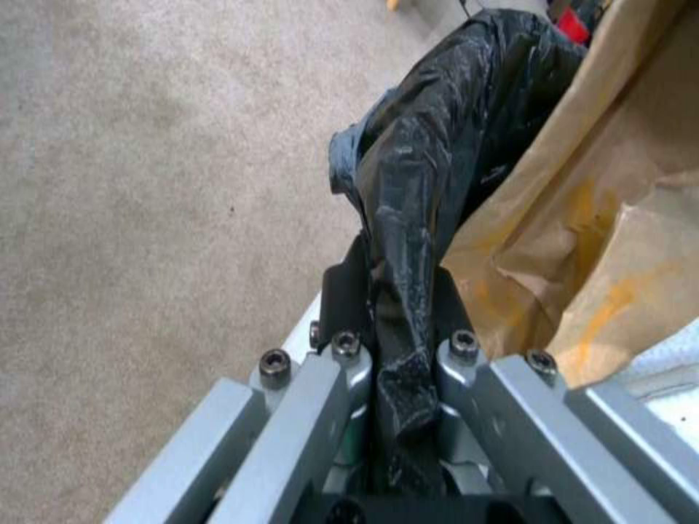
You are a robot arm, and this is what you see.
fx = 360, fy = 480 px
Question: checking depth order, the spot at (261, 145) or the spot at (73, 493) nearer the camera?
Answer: spot at (73, 493)

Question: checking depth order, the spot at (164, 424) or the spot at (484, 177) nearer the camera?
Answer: spot at (484, 177)

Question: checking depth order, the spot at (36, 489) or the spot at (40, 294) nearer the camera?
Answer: spot at (36, 489)

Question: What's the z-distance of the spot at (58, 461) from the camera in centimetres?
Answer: 33.1

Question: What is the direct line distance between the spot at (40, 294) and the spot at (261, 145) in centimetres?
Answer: 35.6

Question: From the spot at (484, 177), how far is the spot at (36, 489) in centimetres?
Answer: 41.9

